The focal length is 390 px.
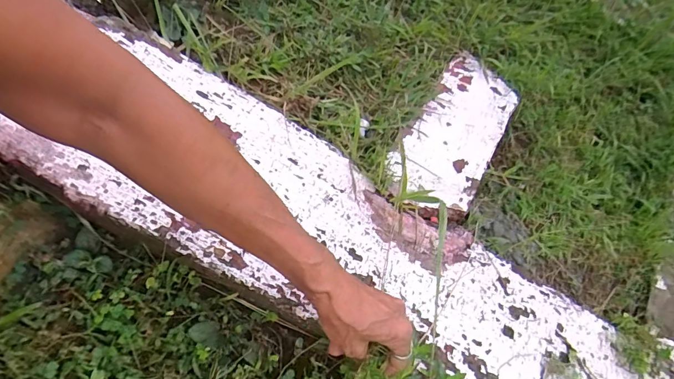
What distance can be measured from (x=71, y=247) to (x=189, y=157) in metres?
0.244

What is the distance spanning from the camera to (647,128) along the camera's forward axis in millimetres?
881

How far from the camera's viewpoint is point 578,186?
29.14 inches

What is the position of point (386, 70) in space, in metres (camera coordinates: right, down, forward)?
(0.082, -0.197, 0.641)

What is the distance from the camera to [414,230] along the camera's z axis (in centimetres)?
47.3

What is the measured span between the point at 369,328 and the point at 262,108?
28.2 centimetres

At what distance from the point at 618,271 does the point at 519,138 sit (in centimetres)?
29.6

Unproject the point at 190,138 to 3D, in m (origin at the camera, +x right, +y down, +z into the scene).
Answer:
(-0.085, -0.029, 0.225)

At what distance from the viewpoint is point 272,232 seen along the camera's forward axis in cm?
27.0

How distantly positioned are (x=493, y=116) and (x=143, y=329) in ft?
1.922

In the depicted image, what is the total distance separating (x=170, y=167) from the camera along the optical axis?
9.13 inches

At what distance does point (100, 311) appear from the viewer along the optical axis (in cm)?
35.7

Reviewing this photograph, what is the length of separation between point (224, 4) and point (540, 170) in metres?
0.623

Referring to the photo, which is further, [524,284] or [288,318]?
[524,284]

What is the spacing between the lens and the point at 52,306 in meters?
0.356

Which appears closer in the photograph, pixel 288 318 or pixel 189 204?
pixel 189 204

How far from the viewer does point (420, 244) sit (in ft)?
1.543

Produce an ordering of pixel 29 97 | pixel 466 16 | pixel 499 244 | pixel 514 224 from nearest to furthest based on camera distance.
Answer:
pixel 29 97
pixel 499 244
pixel 514 224
pixel 466 16

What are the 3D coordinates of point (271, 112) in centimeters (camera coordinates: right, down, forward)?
(-7.8, -9.2, 46.5)

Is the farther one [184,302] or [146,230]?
[184,302]

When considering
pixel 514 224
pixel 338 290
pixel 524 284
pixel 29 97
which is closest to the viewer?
pixel 29 97

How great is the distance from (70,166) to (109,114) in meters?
0.189

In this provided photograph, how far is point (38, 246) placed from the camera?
38.0cm
